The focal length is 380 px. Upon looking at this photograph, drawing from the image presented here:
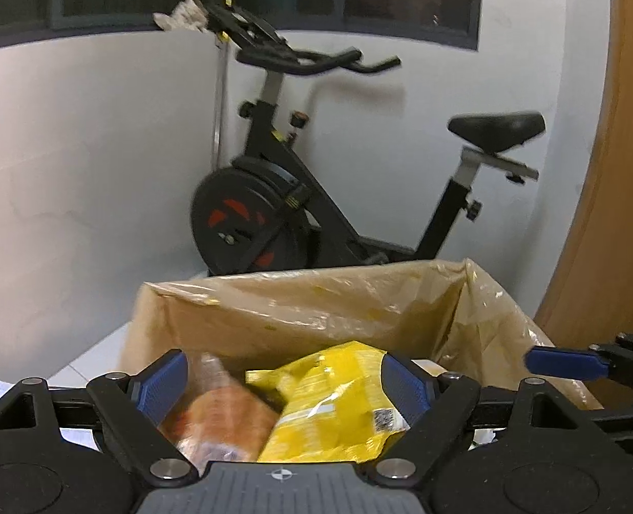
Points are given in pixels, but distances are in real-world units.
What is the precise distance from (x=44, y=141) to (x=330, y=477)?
1056 millimetres

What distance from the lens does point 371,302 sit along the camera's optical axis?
12.34 inches

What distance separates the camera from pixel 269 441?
19.6cm

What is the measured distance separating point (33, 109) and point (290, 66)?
652 mm

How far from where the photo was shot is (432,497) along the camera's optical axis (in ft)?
0.167

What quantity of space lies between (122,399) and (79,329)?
1189 mm

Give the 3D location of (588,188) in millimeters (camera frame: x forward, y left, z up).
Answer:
(498, -443, 112)

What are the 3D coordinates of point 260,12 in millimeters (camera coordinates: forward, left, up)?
(1271, 202, 971)

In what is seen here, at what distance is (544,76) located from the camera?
0.863m

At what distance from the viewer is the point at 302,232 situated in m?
1.127

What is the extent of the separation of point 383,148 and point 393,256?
14.50 inches

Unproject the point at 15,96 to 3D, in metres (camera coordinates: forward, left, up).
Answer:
(0.649, 0.718, 0.400)

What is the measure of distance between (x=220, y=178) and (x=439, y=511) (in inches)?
46.86

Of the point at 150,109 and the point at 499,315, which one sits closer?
the point at 499,315

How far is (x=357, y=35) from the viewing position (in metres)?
1.061

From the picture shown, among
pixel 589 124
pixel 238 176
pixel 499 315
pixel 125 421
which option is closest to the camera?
pixel 125 421

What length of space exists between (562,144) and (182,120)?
1.206 meters

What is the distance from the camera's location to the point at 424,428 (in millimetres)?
75

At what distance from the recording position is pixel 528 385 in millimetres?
91

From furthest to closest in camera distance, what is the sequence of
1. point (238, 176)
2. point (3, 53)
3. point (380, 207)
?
point (380, 207)
point (238, 176)
point (3, 53)

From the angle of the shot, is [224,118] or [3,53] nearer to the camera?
[3,53]

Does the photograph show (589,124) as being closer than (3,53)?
No

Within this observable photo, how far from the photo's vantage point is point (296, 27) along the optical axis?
1216 millimetres
